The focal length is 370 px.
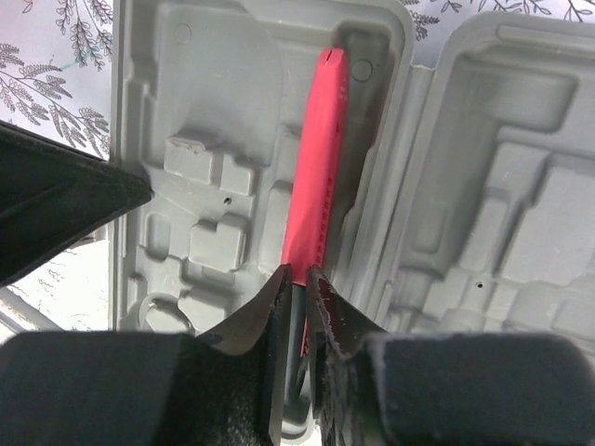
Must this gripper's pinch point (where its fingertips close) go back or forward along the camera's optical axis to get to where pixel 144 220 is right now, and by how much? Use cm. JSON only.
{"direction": "forward", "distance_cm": 4.2}

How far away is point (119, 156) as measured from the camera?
171 mm

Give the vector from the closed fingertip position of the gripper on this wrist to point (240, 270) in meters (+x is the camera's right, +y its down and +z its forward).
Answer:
(-0.029, 0.003, 0.032)

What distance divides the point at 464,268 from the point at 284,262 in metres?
0.072

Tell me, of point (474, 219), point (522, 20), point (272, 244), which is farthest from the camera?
point (272, 244)

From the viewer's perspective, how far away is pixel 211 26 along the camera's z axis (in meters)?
0.161

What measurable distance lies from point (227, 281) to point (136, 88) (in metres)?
0.101

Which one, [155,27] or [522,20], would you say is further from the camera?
[155,27]

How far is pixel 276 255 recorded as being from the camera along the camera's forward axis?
0.545ft

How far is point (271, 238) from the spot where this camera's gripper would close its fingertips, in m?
0.024

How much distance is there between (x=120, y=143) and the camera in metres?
0.170

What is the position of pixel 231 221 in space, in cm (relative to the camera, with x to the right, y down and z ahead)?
(-3.2, -0.3, 16.9)

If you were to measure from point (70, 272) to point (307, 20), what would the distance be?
0.670 ft

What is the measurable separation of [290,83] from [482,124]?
0.263 ft

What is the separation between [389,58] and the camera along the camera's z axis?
13.5cm

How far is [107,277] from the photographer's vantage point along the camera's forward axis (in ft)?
0.720

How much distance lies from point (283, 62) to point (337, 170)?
5.3 cm

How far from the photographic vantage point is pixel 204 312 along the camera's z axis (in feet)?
0.620

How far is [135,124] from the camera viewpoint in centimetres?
17.3

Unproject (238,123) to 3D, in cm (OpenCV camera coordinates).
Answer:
(-2.9, -4.8, 16.7)

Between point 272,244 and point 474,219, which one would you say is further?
point 272,244

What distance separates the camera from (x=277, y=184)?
16.1cm

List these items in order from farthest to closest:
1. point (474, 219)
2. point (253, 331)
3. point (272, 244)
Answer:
point (272, 244) → point (474, 219) → point (253, 331)

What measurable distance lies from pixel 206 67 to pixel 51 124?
10.2 cm

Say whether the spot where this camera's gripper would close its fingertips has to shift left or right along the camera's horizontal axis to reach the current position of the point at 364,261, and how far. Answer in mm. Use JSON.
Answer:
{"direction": "right", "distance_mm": 27}

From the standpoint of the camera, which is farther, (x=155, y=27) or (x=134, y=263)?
(x=134, y=263)

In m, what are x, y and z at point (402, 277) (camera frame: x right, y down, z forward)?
(0.043, 0.021, 0.156)
